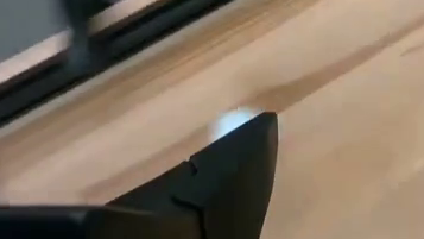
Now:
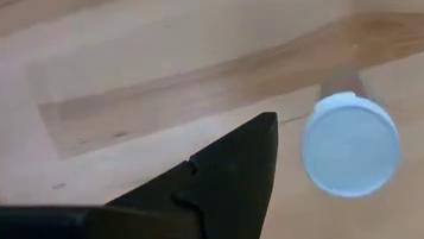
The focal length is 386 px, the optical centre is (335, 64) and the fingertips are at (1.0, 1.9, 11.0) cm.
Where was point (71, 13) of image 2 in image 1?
[93, 131]
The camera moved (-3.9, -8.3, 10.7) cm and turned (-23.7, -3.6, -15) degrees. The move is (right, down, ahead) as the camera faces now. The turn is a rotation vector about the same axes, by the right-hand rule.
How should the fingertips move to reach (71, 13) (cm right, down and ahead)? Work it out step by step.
Match in image 1: (93, 131)
Lens distortion: small
Corrected for the turn = (93, 131) rotated by (23.7, 3.6, 15) degrees = (127, -93)
Disparity in y = -93 - 13 = -106 px
Pixels from centre = -93 - 64 = -157 px
Depth = (focal length * move down - pixels from centre * move ahead) / disparity = (386 * (-8.3) - (-157) * 10.7) / (-106) = (-3203.8 - (-1679.9)) / (-106) = -1523.9 / (-106) = 14.4 cm
Right of the camera = (x - centre x) * depth / focal length = (71 - 335) * 14.4 / 386 = -9.8 cm
Down from the camera = (y - centre y) * depth / focal length = (13 - 64) * 14.4 / 386 = -1.9 cm
From the fingertips = (right, down, depth) - fingertips = (-9.8, -1.9, 14.4) - (1.0, 1.9, 11.0) = (-10.8, -3.8, 3.4) cm
Between the fingers? no
